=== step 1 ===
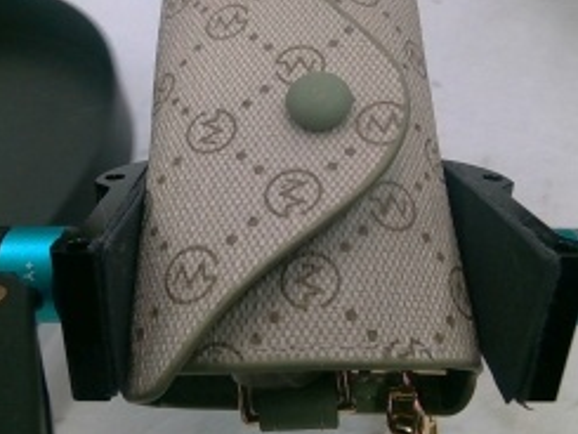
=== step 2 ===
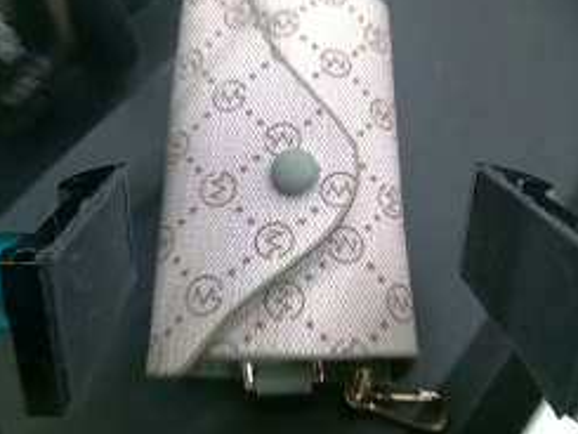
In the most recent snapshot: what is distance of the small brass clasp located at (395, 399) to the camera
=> About 13.1 centimetres
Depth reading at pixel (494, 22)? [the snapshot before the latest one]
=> About 24.0 centimetres
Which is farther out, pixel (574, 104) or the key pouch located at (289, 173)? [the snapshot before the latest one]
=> Pixel (574, 104)
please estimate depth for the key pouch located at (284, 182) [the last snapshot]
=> About 11.3 centimetres
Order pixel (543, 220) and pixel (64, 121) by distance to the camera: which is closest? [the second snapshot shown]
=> Pixel (543, 220)
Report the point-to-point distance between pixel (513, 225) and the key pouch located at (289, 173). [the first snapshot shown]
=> About 3.3 centimetres
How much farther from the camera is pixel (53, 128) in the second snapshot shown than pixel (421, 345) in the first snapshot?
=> 8.2 centimetres
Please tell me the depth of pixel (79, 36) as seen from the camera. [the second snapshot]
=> About 14.6 centimetres
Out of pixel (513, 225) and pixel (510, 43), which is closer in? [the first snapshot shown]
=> Pixel (513, 225)
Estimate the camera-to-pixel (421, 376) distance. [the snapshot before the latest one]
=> About 8.0 centimetres
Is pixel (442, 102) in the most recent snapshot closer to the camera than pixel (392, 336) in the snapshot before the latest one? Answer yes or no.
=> No
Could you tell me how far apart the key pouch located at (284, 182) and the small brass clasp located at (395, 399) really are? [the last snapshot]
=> About 6.2 centimetres
